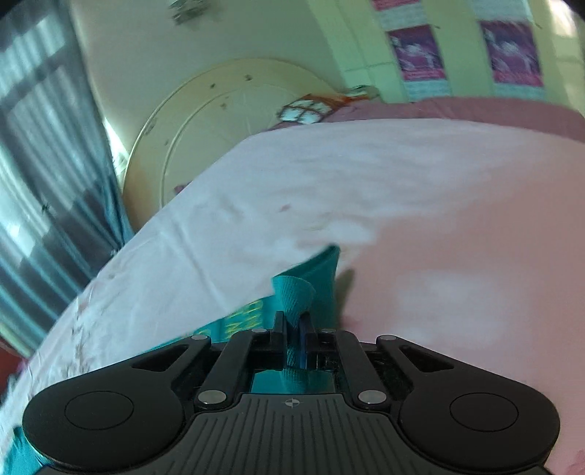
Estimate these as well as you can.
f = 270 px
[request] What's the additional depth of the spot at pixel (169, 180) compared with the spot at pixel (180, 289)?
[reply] approx. 1186 mm
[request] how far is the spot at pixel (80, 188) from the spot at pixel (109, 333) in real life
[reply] approx. 1361 mm
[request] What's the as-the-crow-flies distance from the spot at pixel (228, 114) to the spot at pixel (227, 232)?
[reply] approx. 1555 mm
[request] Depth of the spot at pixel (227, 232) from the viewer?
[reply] approx. 399 mm
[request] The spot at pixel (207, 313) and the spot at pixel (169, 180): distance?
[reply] approx. 1509 mm
